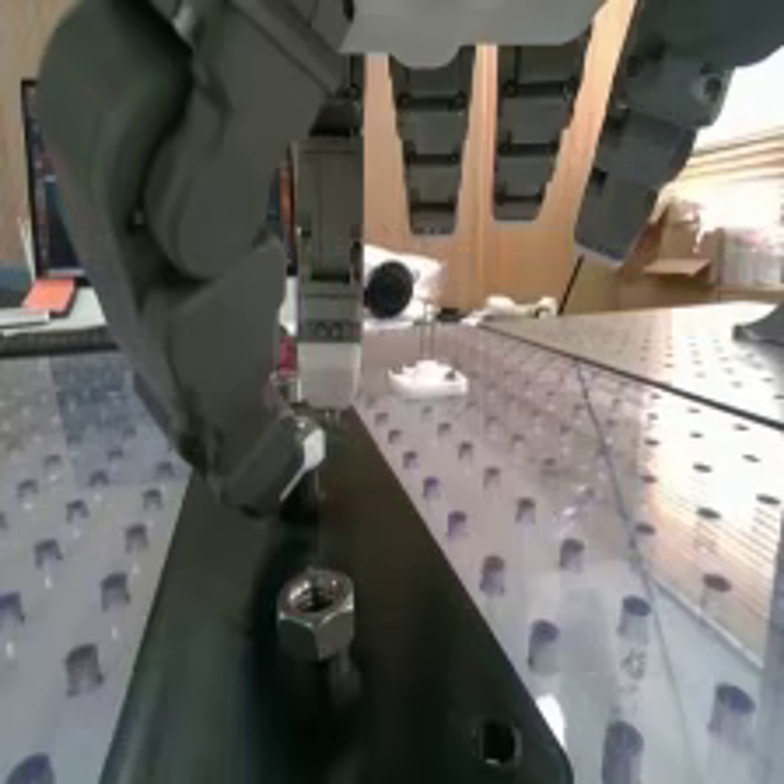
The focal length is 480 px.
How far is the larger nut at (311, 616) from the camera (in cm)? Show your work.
Physical size ≈ 1.2 cm
Edge pixels: (278, 616), (351, 616)
Size in pixels = 351 − 278 = 73 px
Distance = focal length × physical size ÷ size in pixels = 480 × 1.2 ÷ 73 = 7.9 cm
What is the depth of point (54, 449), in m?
0.220
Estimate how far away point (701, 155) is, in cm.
294.5
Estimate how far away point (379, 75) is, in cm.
255.3
